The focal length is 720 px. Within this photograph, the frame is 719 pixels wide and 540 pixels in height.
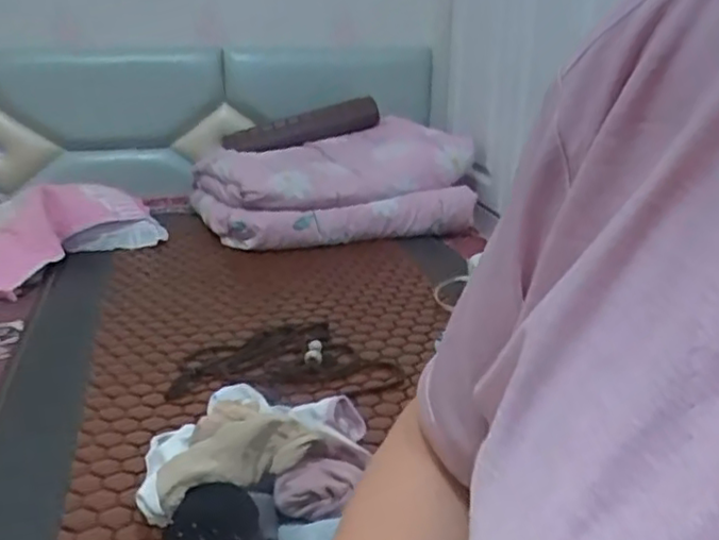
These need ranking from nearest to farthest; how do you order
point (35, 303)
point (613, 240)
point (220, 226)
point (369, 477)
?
1. point (613, 240)
2. point (369, 477)
3. point (35, 303)
4. point (220, 226)

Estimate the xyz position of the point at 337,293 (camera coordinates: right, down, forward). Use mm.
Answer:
(-38, 42, 1260)

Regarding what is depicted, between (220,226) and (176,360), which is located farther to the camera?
(220,226)

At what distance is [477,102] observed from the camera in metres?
1.520

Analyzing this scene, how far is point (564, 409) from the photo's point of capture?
22.0cm

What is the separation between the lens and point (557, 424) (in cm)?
22.1

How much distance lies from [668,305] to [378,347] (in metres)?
0.863

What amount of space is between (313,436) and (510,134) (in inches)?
36.38

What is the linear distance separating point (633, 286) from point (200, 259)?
4.172 feet

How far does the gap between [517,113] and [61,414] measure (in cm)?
93.8

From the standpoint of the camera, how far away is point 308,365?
100.7 centimetres

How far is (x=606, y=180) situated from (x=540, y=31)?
3.828 feet

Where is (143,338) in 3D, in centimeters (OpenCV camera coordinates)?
(-32.7, 10.4, 109.0)

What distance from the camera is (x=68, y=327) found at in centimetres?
112.1

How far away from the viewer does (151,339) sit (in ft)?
3.589

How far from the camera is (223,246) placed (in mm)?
1496

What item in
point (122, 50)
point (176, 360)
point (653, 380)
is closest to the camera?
point (653, 380)

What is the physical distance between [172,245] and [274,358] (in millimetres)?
570

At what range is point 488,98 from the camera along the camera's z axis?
1.450 meters

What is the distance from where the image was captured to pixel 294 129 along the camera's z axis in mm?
1795

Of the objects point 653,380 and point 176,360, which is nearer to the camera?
point 653,380

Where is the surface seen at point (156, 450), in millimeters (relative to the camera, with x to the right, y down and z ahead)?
(-206, 184, 735)

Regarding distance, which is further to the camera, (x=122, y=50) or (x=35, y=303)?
(x=122, y=50)
